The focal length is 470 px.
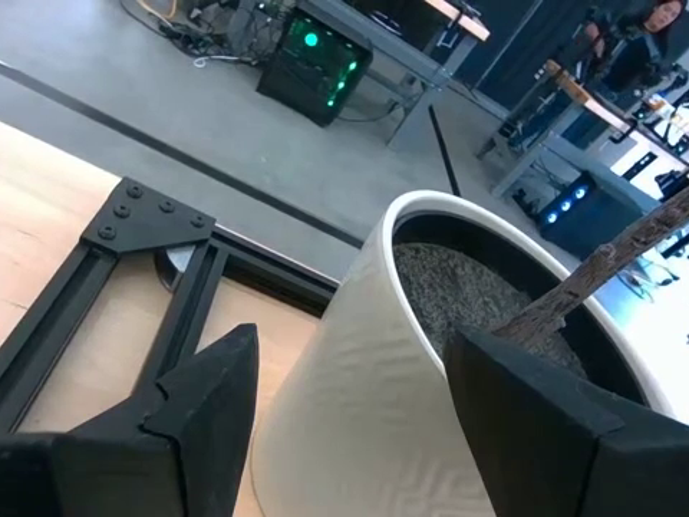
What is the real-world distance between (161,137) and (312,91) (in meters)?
1.10

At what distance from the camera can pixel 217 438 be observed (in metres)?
0.07

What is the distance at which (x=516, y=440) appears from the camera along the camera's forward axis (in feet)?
0.26

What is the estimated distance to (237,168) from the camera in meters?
1.99

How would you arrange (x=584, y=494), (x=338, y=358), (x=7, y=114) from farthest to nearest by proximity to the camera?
(x=7, y=114) → (x=338, y=358) → (x=584, y=494)

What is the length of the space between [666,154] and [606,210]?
0.45m

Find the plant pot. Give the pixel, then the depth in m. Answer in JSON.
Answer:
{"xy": [379, 381], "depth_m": 0.135}

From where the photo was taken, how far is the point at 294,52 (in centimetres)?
252.9

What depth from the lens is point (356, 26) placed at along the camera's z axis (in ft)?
8.26

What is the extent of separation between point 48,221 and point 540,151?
11.160ft

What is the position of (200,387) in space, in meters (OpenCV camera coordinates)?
(-0.022, 0.020, 0.070)

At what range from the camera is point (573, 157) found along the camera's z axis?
3.20 meters

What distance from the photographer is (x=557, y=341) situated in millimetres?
215

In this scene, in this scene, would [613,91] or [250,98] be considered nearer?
[250,98]

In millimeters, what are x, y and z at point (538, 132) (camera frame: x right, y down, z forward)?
(1443, -939, 3589)

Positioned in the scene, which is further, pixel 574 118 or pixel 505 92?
pixel 505 92

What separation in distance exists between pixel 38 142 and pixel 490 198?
3.34 meters

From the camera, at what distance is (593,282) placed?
0.15 m
